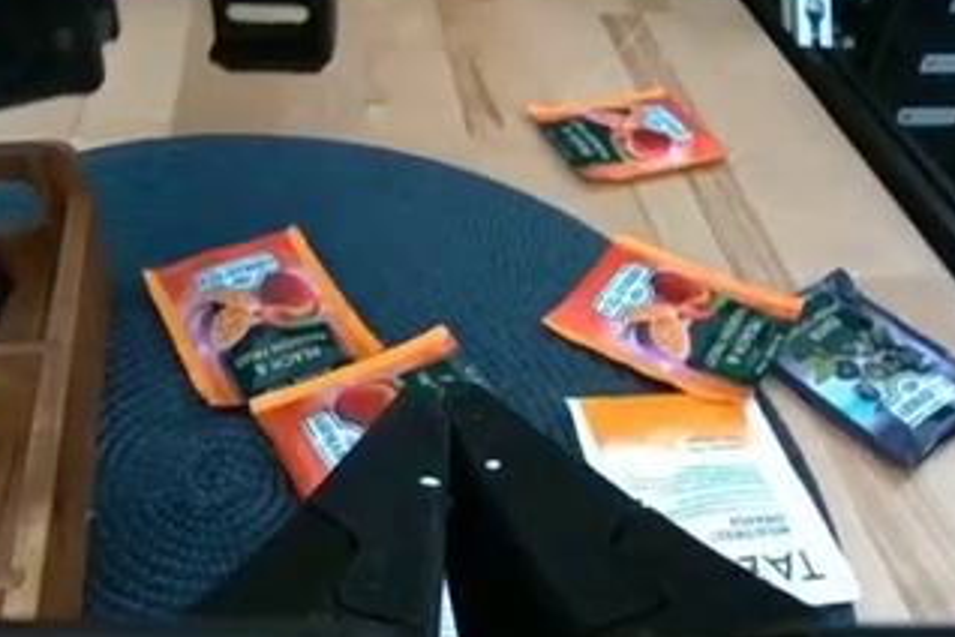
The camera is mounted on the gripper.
(1) Would you mind estimating how wide the orange sachet @ x=689, y=326 is in centimeters? Tell me briefly.
Solution: I'd estimate 7.4 centimeters.
(2) How far is the orange sachet @ x=689, y=326 located from the dark sachet @ x=875, y=374 in centimeters? Tell me briefly.
Solution: It's about 6.6 centimeters.
(3) Give the depth of the orange sachet @ x=689, y=326 relative to the camera. [centimeters] Tell me briefly.
Solution: Somewhere near 35.6 centimeters.
